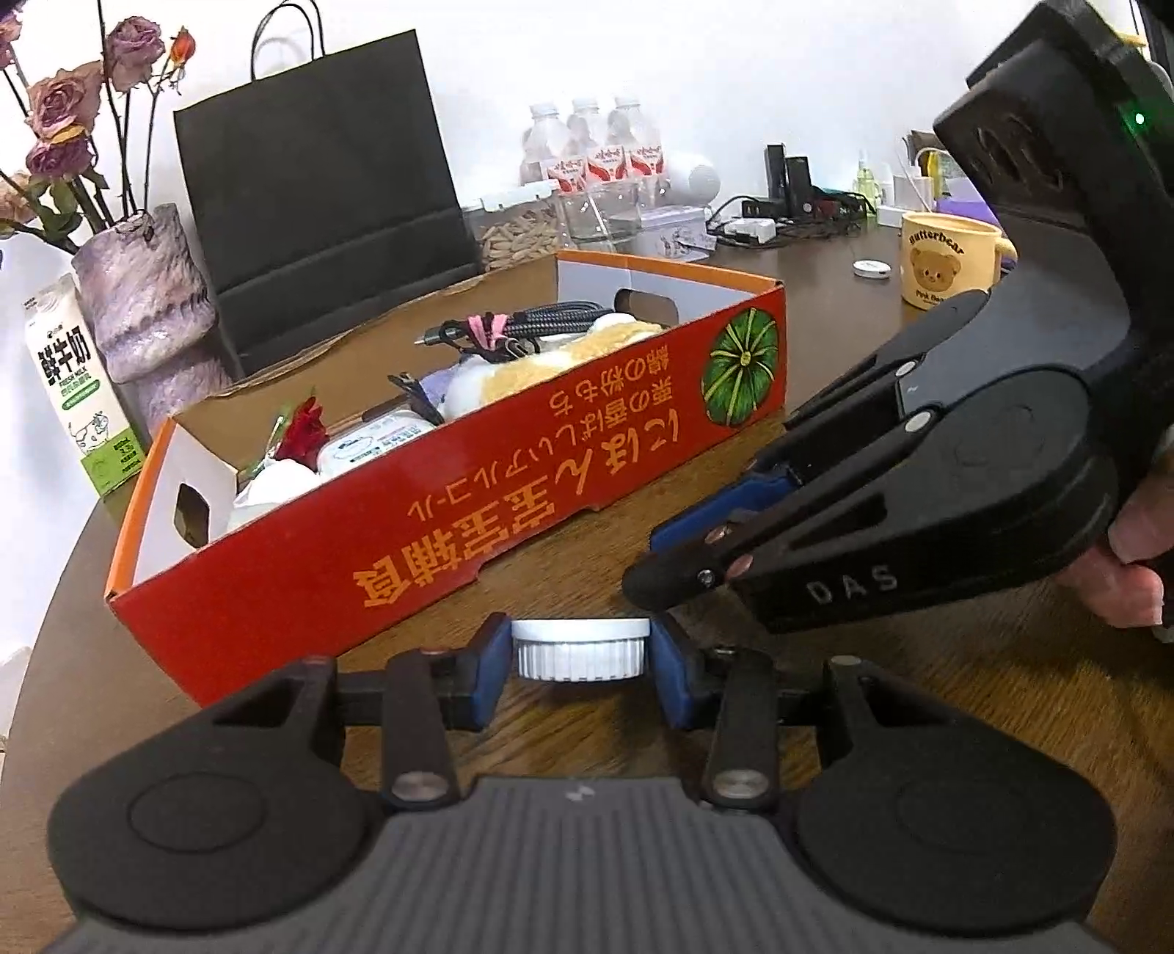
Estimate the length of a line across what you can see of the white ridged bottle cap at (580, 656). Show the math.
Real size: about 1.7 cm
Edges: (580, 619), (581, 681)
Apparent size = sqrt((581 - 580)^2 + (681 - 619)^2) = 62 px
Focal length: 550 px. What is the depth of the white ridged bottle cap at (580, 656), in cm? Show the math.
Distance from the camera = focal length * real size / apparent size = 550 * 1.7 / 62 = 15.1 cm
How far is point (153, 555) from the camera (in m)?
0.178
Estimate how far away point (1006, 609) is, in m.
0.153
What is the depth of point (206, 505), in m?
0.264
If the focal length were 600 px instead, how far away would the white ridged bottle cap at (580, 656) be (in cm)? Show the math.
Distance from the camera = focal length * real size / apparent size = 600 * 1.7 / 62 = 16.5 cm
